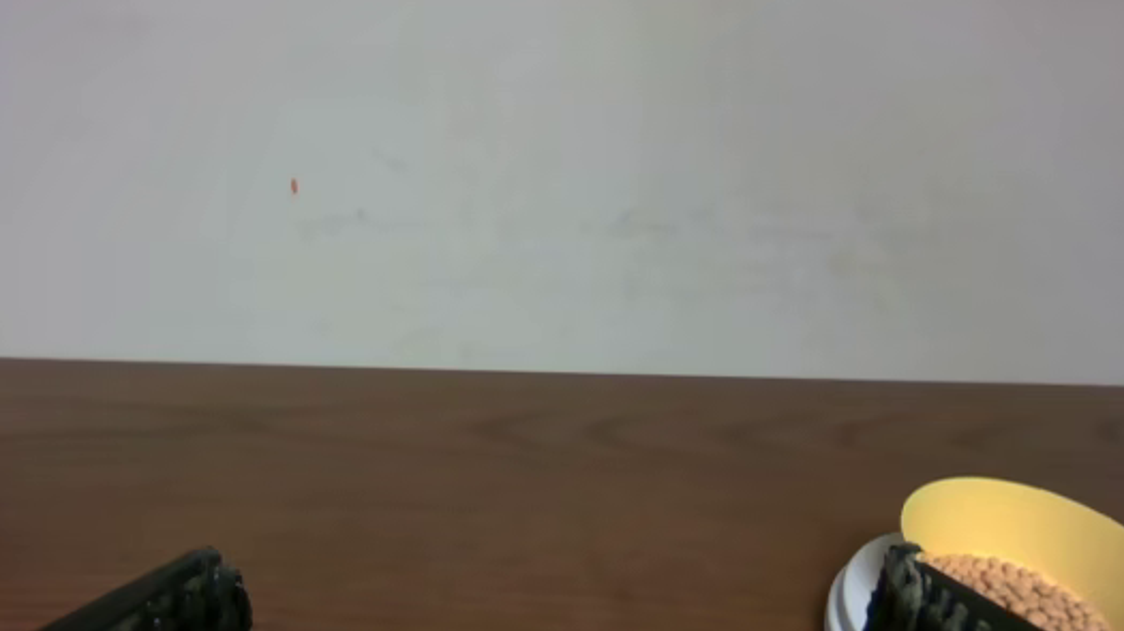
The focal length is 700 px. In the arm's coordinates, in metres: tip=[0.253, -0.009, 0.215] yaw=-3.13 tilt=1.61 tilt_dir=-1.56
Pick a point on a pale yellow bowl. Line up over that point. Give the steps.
Pale yellow bowl: at (1105, 572)
Going straight down, the gripper lands: below the picture
Error right in the picture ≈ 0.272 m
Error up in the picture ≈ 0.194 m
Picture right, in the arm's axes = (cos(yaw), sin(yaw)) = (cos(-3.13), sin(-3.13)) = (-1.000, -0.012)
Picture up, in the arm's axes = (-sin(yaw), cos(yaw)) = (0.012, -1.000)
Move = error right * picture right + error up * picture up = 0.272 * (-1.000, -0.012) + 0.194 * (0.012, -1.000) = (-0.270, -0.197) m
Target = tip + move = (0.253, -0.009) + (-0.270, -0.197) = (-0.017, -0.206) m
Length of the move = sqrt((-0.270)^2 + (-0.197)^2) = 0.334 m
Already lined up (within 0.02 m)? 0.334 >= 0.02, so no
